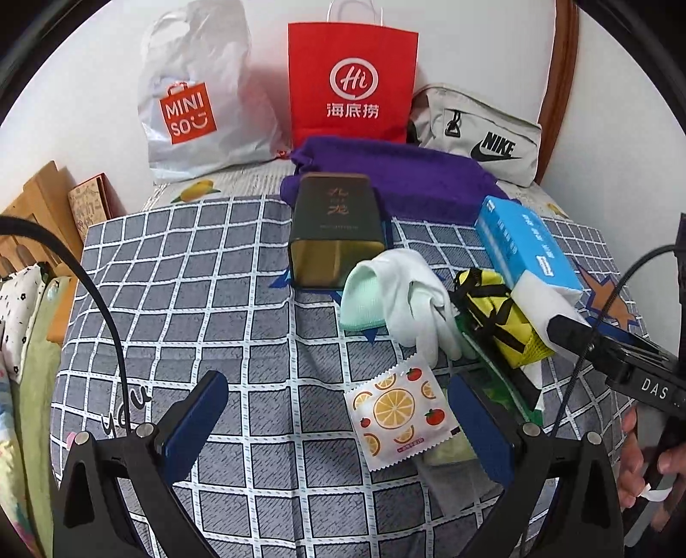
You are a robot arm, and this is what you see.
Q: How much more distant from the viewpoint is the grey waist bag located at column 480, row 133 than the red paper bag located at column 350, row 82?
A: ~2.1 inches
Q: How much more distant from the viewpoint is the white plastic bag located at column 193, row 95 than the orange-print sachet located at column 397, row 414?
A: ~3.8 inches
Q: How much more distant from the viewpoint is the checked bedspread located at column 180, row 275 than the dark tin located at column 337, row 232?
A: ~1.7 inches
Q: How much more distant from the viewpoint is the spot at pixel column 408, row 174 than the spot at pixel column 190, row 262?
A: ~5.8 inches
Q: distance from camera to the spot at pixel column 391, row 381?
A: ~6.7 inches
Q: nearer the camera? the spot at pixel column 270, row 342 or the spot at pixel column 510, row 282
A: the spot at pixel column 270, row 342
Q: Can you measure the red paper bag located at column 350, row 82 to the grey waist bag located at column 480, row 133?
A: ~10.9 inches
